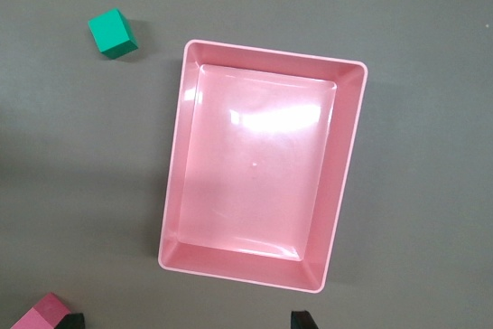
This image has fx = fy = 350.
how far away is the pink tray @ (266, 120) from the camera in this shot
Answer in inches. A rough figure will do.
22 in
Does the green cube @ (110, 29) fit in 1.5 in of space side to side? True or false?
False
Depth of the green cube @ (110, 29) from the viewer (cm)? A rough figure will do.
51 cm
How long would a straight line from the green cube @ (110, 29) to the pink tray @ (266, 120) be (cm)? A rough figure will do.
27 cm
